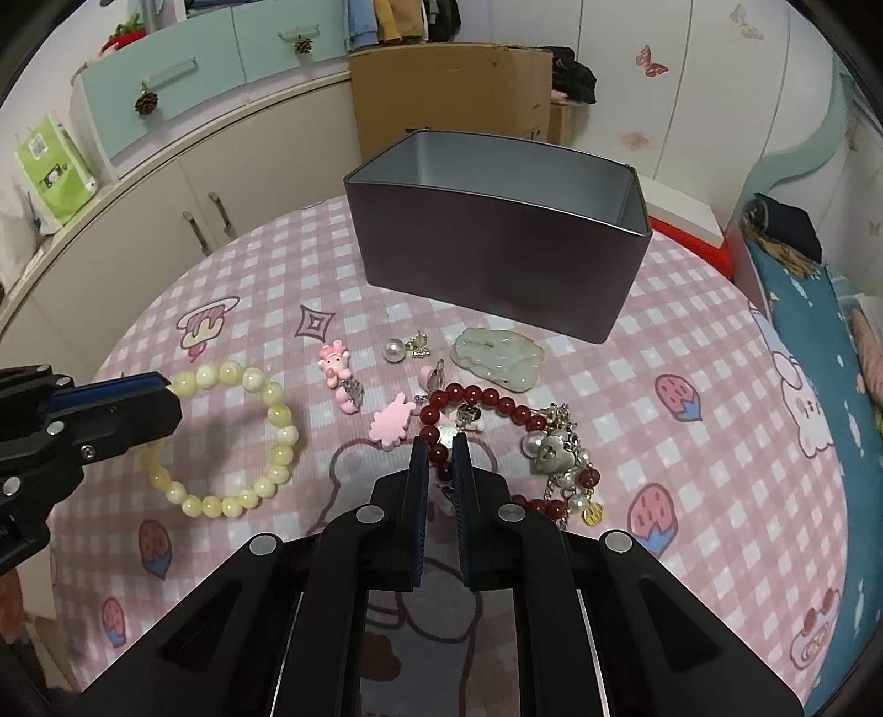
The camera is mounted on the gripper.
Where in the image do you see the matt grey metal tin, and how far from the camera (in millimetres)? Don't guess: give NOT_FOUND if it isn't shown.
(495, 265), 151 mm
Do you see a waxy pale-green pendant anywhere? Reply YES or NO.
YES
